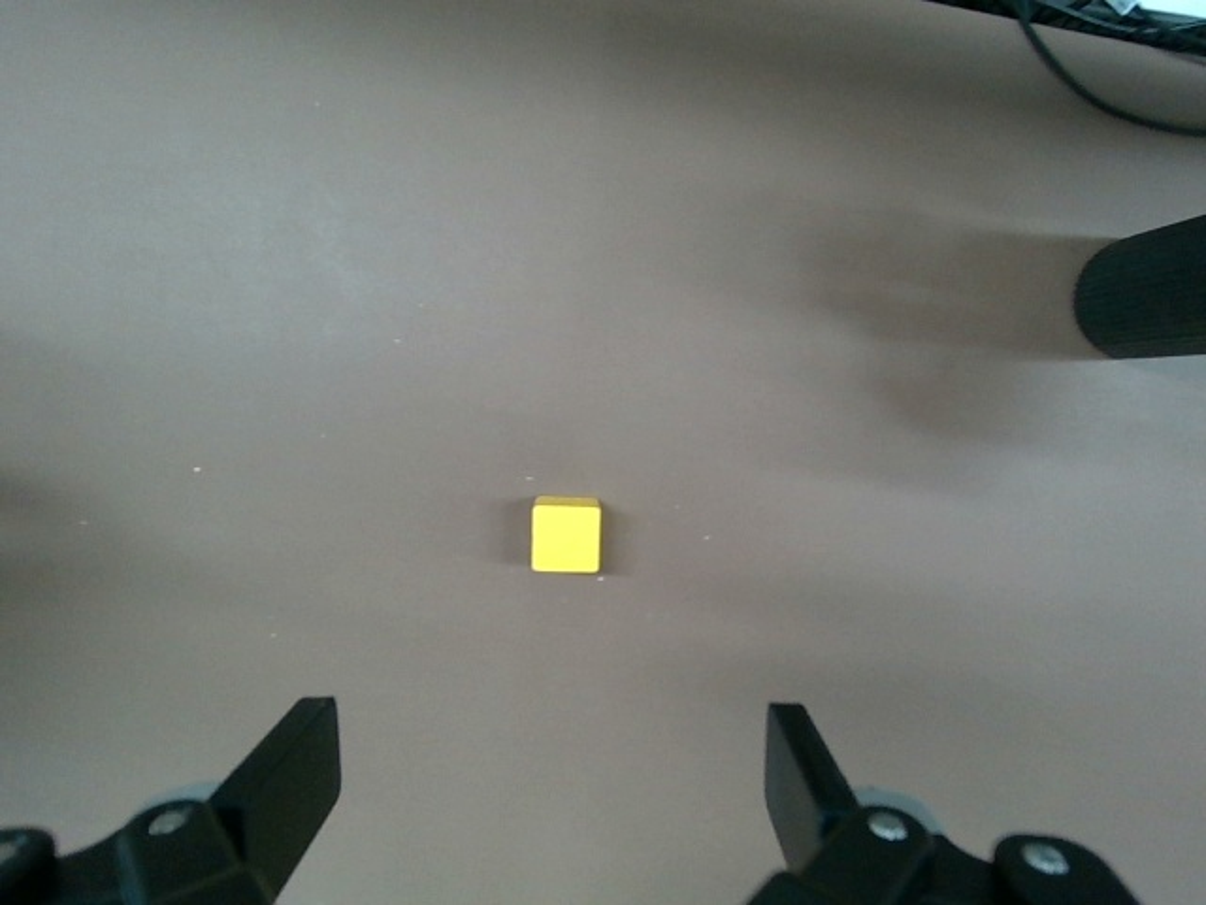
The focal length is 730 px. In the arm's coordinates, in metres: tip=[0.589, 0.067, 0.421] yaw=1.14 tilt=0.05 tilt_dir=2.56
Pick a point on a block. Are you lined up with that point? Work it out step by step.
Block: at (564, 534)
Where the gripper would land: (584, 502)
Error right in the picture: about -0.015 m
Error up in the picture: about -0.022 m
Picture right, in the arm's axes = (cos(yaw), sin(yaw)) = (cos(1.14), sin(1.14)) = (0.418, 0.909)
Picture up, in the arm's axes = (-sin(yaw), cos(yaw)) = (-0.909, 0.418)
Move = error right * picture right + error up * picture up = -0.015 * (0.418, 0.909) + (-0.022) * (-0.909, 0.418) = (0.014, -0.023) m
Target = tip + move = (0.589, 0.067) + (0.014, -0.023) = (0.603, 0.044) m
Length of the move = sqrt(0.014^2 + (-0.023)^2) = 0.027 m
Lined up (within 0.02 m)? 0.027 >= 0.02, so no
